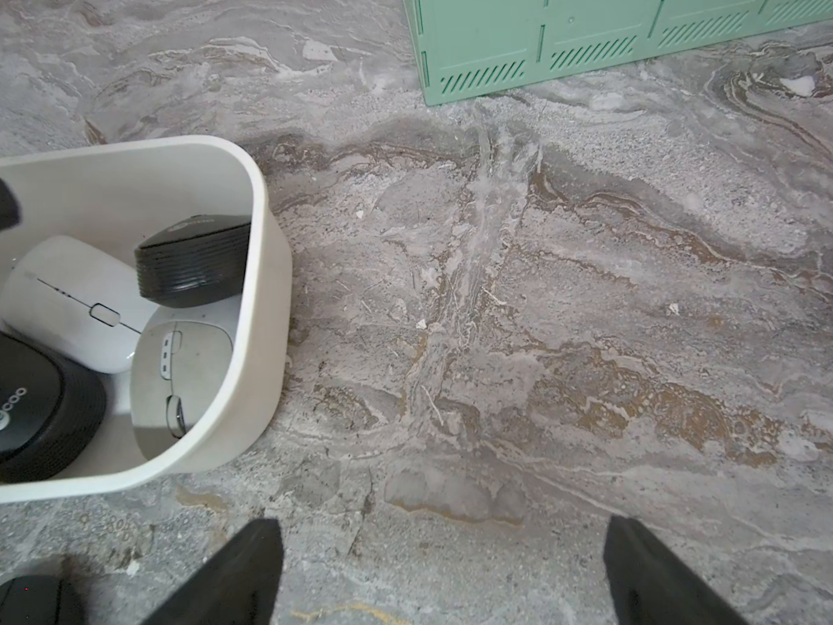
What forward advance puts the fingertips level with the smooth white mouse at (69, 302)?
[1] 90 mm
[2] 139 mm
Answer: 2
if the hand moves 83 mm straight ahead, does it still fall short of the white storage box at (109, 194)
[1] No
[2] Yes
Answer: 2
Wrist camera view: which way, up or down, to aim the gripper at the white storage box?
[1] down
[2] up
Answer: 2
